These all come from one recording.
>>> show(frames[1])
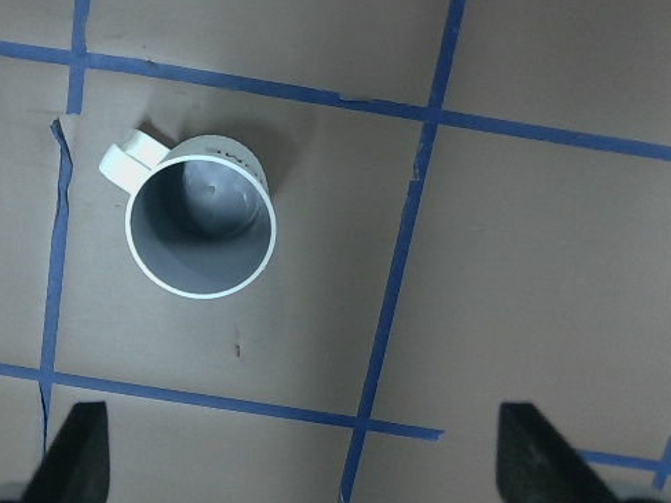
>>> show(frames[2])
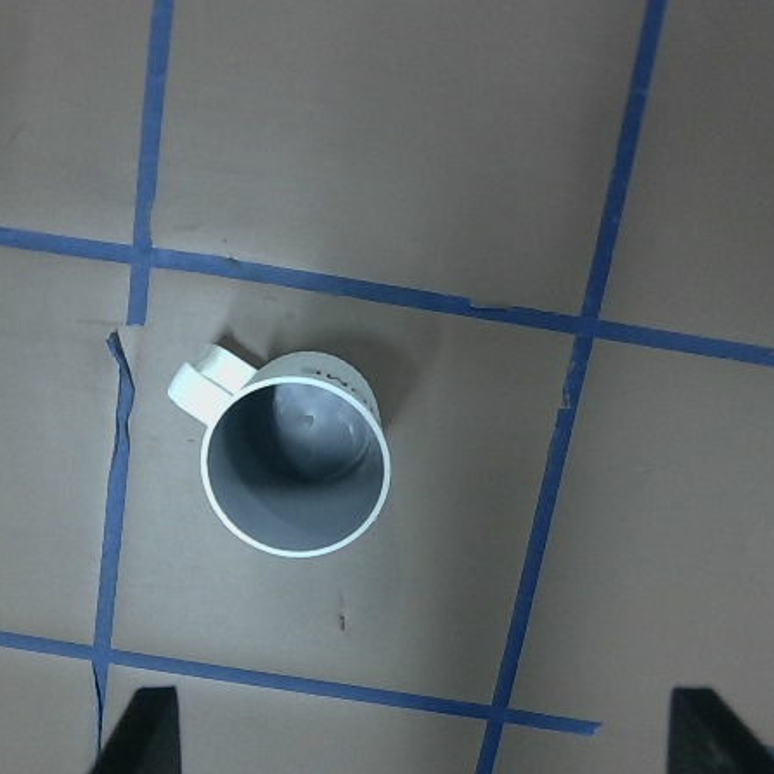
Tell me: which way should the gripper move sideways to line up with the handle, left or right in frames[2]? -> left
